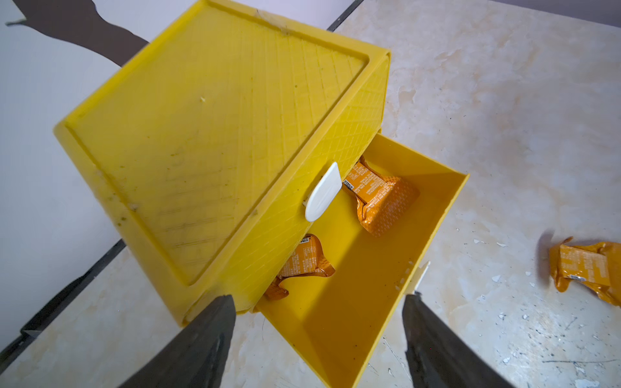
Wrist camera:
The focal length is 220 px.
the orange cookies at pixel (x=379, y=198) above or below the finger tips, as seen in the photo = Above.
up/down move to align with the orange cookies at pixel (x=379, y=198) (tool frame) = 3 cm down.
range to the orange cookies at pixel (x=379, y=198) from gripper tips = 16 cm.
